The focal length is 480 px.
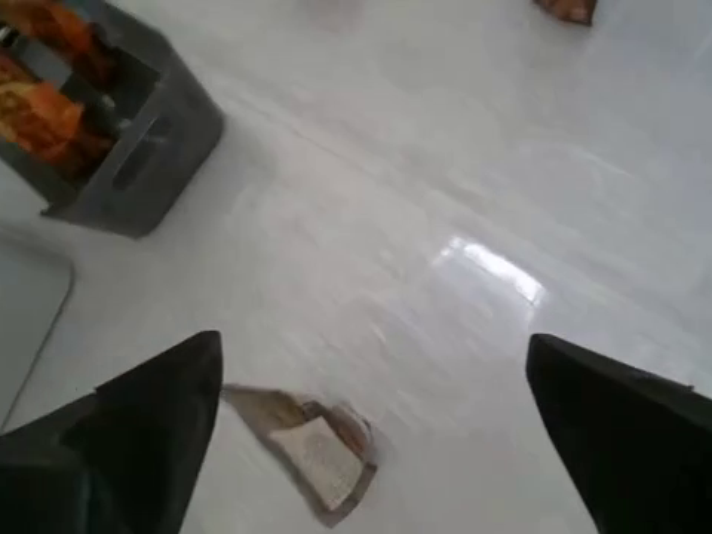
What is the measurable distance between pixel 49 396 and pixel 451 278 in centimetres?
31.6

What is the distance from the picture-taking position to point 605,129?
29.6 cm

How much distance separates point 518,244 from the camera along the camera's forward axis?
0.29m

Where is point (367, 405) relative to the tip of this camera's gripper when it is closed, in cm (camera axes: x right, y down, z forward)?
(0.1, 6.6, 18.6)

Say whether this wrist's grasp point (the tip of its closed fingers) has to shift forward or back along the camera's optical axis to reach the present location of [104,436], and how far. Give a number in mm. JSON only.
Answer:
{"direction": "back", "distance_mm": 50}

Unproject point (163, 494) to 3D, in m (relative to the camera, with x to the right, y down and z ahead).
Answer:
(-0.032, 0.037, 0.077)

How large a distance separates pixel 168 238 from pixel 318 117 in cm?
14.5

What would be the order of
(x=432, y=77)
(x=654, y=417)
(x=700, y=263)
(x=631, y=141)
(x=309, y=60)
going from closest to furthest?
(x=654, y=417)
(x=700, y=263)
(x=631, y=141)
(x=432, y=77)
(x=309, y=60)

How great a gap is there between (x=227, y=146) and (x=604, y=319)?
28.2 centimetres

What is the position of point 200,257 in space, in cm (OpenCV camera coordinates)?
(-11.5, -0.7, 35.0)

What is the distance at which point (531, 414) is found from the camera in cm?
27.2

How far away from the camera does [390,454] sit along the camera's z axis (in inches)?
11.26

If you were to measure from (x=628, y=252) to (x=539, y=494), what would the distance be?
143 millimetres

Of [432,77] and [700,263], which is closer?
[700,263]

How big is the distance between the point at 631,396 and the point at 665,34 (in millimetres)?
311

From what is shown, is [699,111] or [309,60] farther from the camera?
[309,60]

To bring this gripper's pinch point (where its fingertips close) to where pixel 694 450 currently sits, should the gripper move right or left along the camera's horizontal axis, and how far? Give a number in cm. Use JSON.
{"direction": "right", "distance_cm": 4.0}

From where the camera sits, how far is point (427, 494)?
276 millimetres

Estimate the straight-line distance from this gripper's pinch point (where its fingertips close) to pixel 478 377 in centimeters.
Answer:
19.1

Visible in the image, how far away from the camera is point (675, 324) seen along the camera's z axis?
26.4 cm

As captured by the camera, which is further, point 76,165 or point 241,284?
point 76,165

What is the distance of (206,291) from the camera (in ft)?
1.12

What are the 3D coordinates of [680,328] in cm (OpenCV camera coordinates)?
(17.3, 3.3, 26.3)

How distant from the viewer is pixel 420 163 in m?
0.32

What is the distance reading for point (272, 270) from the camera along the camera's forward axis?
1.090ft

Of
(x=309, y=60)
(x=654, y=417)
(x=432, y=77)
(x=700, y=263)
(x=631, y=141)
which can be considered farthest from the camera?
(x=309, y=60)

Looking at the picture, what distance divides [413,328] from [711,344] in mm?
156
